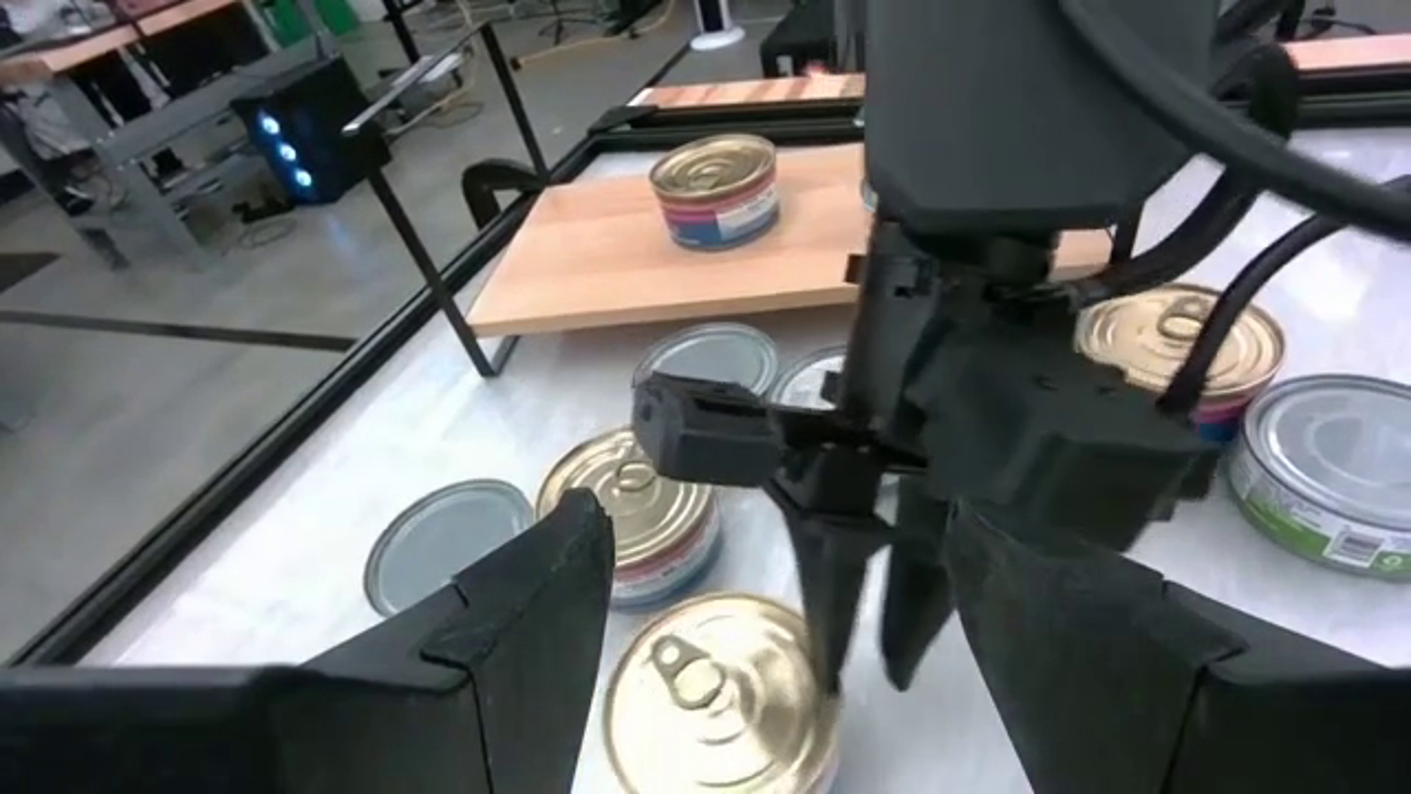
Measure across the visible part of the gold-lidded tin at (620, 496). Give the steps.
Physical size: about 9.1 cm
Edges: (578, 447), (693, 581)
Size in the image = sqrt((693 - 578)^2 + (581 - 447)^2) = 177 px
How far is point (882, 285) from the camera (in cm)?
22.2
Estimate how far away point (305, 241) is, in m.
2.916
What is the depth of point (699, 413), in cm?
20.5
